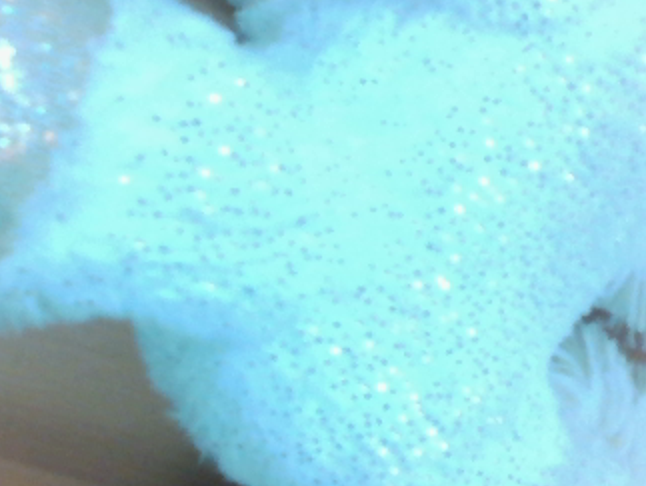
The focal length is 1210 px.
Prompt: the depth at the spot at (531,53)?
Response: Roughly 15.3 cm.

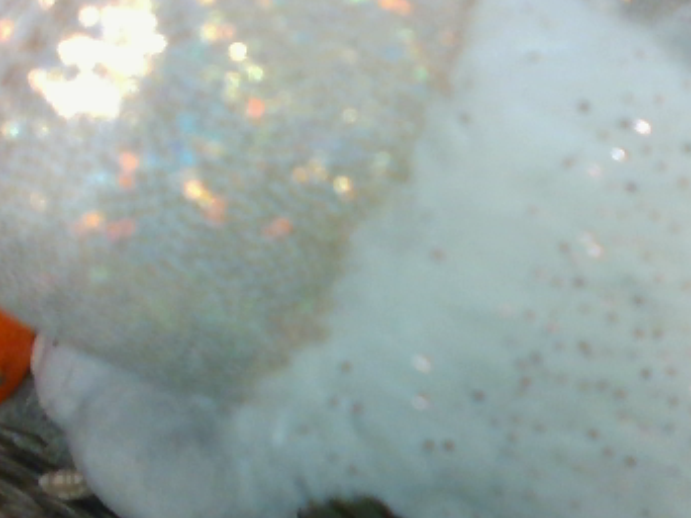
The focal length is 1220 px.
Prompt: the depth at the spot at (13,379)?
Response: Roughly 59.1 cm.

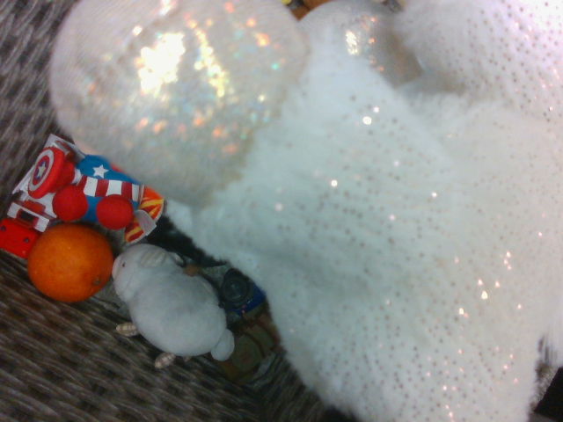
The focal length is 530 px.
Prompt: the depth at the spot at (31,95)?
Response: Roughly 46.3 cm.

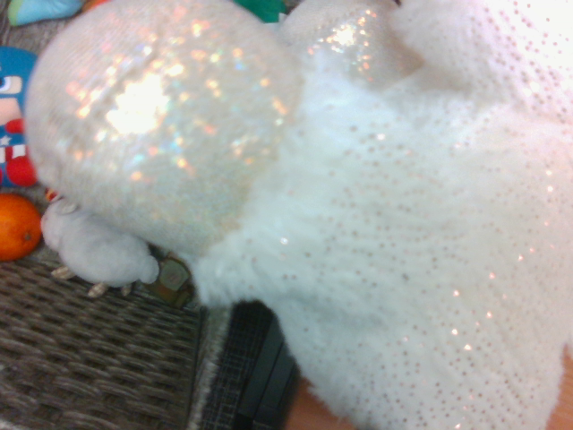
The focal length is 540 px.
Prompt: the depth at the spot at (116,292)?
Response: Roughly 63.8 cm.

